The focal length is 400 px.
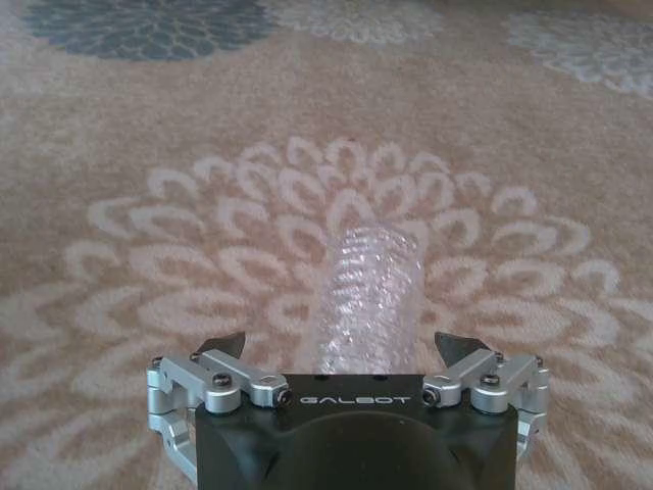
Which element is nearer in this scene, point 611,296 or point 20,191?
point 611,296

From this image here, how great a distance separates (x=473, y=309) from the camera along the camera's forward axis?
0.901 ft

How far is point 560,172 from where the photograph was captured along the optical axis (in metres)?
0.405

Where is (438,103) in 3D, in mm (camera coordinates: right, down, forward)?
(144, -178, 491)

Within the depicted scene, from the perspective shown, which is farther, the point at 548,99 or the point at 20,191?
the point at 548,99

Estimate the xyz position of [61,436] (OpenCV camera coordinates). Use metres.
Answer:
(-0.131, 0.095, 0.199)

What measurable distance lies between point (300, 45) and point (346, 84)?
5.39 inches

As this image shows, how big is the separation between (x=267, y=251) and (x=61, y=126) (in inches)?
10.53

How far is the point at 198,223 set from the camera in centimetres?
31.2

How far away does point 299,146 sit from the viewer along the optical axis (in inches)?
15.68

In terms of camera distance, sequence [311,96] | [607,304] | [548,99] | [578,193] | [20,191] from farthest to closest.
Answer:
[548,99] > [311,96] > [578,193] > [20,191] > [607,304]

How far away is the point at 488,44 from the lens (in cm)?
65.8

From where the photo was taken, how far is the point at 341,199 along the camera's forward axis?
1.136 feet

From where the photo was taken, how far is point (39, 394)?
0.212 meters

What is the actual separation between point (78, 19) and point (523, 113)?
0.646m

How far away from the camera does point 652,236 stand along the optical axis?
1.134ft

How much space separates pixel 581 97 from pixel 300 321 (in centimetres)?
52.9

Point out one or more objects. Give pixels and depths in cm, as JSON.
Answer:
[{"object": "carpet", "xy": [154, 134], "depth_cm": 39.4}]
